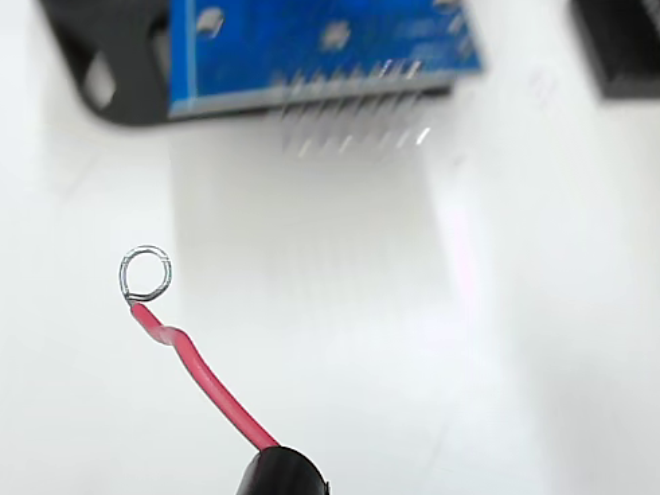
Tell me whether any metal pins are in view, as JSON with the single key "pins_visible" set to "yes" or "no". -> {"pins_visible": "yes"}
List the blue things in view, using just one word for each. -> board
Report the depth value at the black block seen at (636,43). No need to be exact. Use a full sentence. -> In camera coordinates, the black block seen at (636,43) has a depth of 33 cm.
Tell me the distance from the viewpoint to the surface at (574,11). No need to be exact. Use a full sentence. -> From the lens, the surface at (574,11) is about 34 cm away.
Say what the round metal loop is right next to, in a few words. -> the end of a red wire
